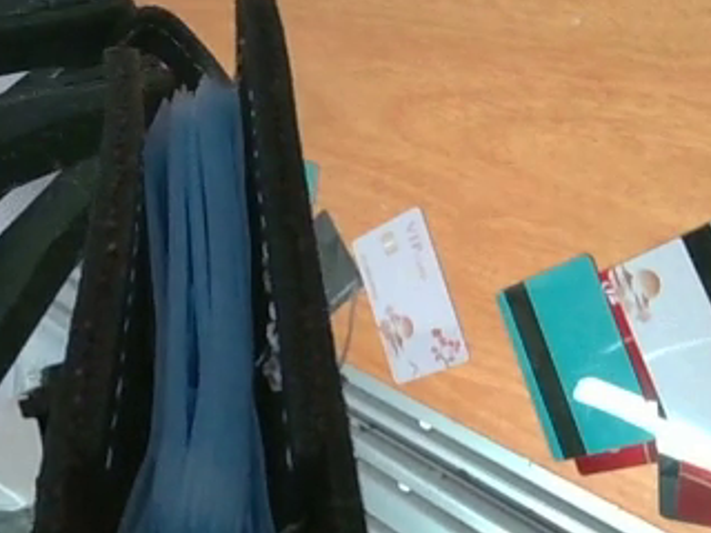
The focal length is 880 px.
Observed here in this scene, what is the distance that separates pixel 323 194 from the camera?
0.520 meters

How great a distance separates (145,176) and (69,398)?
0.079 feet

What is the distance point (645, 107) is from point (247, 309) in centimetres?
35.5

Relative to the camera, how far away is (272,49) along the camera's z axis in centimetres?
7.7

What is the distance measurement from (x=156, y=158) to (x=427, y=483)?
0.434 metres

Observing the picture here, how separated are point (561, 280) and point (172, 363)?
0.375m

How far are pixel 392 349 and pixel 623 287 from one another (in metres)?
0.139

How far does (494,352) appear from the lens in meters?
0.446

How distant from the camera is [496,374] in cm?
44.6

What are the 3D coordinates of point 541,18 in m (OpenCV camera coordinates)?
(0.081, -0.110, 0.416)

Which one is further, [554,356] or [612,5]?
[554,356]

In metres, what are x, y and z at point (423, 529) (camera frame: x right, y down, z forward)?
(0.037, 0.146, 0.487)

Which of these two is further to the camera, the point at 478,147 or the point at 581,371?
the point at 478,147

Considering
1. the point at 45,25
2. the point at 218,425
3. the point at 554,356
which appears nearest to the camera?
the point at 218,425

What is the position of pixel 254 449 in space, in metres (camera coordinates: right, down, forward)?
(-0.006, 0.012, 0.055)

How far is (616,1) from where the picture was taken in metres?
0.393

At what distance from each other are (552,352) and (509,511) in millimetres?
87

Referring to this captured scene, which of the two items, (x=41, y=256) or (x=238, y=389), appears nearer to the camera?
(x=238, y=389)

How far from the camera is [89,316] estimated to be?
0.055 metres

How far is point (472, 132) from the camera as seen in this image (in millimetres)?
447

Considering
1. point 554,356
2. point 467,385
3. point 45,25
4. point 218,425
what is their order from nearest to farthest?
1. point 218,425
2. point 45,25
3. point 554,356
4. point 467,385

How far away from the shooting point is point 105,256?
0.059 m

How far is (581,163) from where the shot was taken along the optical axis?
408 mm
